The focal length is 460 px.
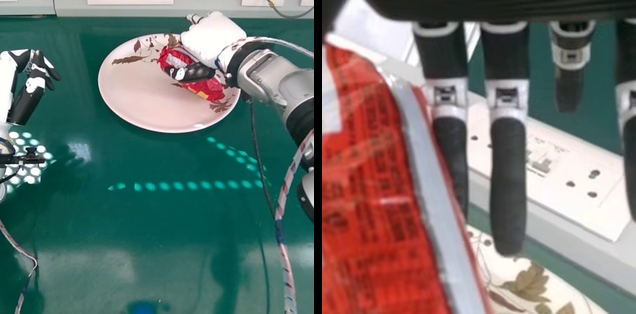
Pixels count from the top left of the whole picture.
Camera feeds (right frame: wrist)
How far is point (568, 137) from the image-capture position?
45.2 cm

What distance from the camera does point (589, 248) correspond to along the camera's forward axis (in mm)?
361

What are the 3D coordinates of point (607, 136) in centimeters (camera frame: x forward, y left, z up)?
(44.6, -12.7, 2.0)

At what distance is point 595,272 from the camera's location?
35.8cm

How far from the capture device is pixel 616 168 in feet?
1.352

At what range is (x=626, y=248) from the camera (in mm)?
355

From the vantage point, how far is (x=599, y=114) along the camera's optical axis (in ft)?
1.485

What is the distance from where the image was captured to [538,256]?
36.5 cm

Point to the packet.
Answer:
[374,278]

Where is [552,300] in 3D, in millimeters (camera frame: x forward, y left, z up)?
(254, -40, -82)

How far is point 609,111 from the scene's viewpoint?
44.7cm
